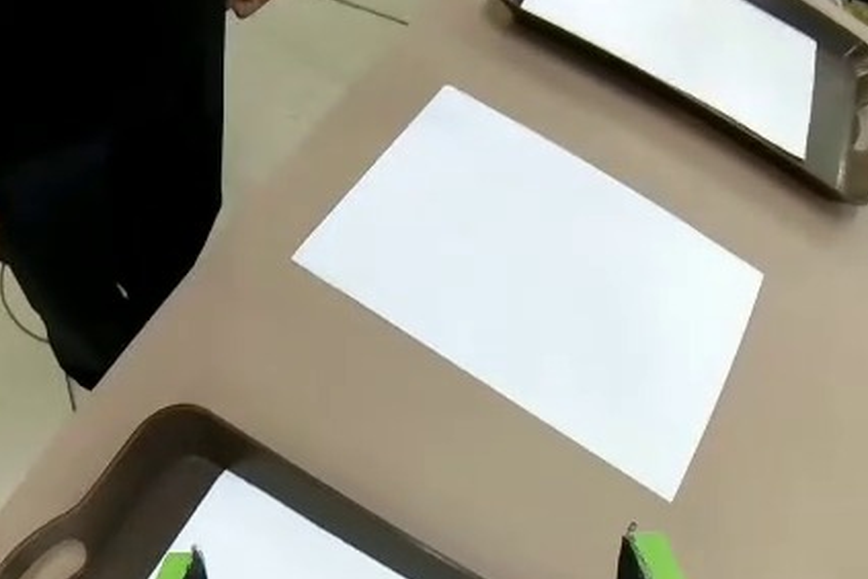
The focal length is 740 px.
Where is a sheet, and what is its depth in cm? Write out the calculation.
Pixel: (505, 253)
Edges: (371, 168), (721, 391)
Apparent span = √((721 − 371)² + (391 − 168)²) = 415 px
Real span ≈ 29.8 cm
Distance = focal length × real span ÷ apparent span = 740 × 29.8 ÷ 415 = 53.1 cm
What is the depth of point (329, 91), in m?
1.742
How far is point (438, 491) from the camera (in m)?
0.432
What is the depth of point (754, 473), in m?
0.459
